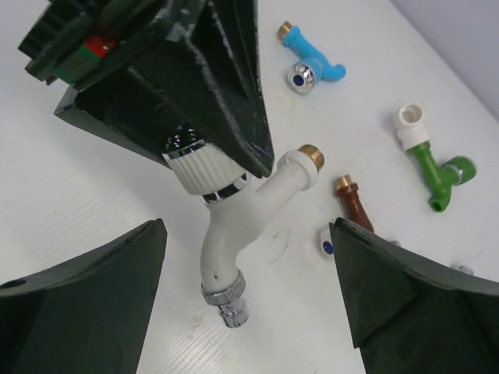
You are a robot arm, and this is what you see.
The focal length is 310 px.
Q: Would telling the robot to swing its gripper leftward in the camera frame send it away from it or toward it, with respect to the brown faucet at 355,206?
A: away from it
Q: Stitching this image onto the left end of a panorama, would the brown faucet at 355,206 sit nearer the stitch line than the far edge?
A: yes
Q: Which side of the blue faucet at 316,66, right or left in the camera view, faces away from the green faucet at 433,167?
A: left
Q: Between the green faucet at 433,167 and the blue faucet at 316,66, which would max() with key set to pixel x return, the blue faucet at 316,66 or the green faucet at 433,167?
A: the green faucet
